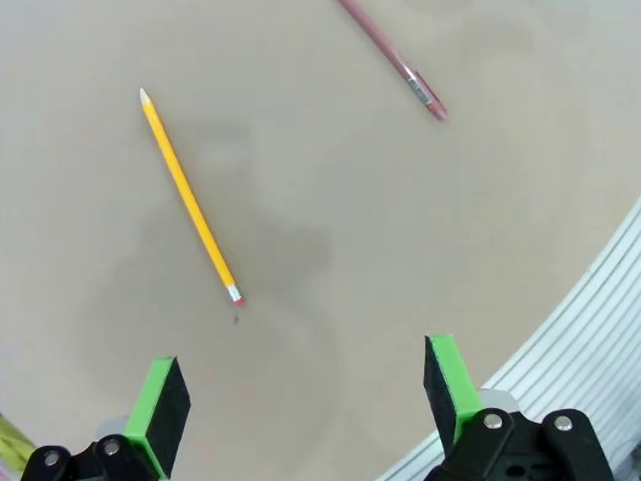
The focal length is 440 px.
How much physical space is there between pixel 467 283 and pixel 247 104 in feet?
0.800

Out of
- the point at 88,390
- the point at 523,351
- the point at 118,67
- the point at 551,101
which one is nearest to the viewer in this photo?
the point at 118,67

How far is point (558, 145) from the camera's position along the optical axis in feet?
1.256

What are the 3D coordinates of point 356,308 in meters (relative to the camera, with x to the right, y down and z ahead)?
(0.030, 0.057, 0.367)

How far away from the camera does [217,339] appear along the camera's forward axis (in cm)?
34.8

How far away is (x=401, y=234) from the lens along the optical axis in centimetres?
36.5

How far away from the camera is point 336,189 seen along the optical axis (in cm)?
34.8

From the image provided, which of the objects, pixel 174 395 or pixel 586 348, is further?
pixel 586 348

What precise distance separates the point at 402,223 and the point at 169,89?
0.215 metres

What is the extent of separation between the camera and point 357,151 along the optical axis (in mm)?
346

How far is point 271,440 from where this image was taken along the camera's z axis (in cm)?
37.3

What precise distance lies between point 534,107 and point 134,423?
406 millimetres

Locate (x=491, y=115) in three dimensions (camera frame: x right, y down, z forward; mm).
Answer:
(153, -111, 364)

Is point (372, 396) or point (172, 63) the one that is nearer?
point (172, 63)

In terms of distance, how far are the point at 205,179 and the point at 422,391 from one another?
27.3 cm

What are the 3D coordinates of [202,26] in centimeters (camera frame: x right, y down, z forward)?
(-9.0, -16.7, 30.7)

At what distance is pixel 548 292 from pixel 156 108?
0.400 meters

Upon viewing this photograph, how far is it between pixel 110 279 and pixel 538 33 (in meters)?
0.446

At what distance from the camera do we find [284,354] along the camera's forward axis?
361 millimetres

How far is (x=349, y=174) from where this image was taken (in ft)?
1.141

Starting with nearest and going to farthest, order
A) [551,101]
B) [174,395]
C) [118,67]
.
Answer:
1. [174,395]
2. [118,67]
3. [551,101]

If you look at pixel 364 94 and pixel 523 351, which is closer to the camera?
pixel 364 94

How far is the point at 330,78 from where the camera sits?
33.3 centimetres
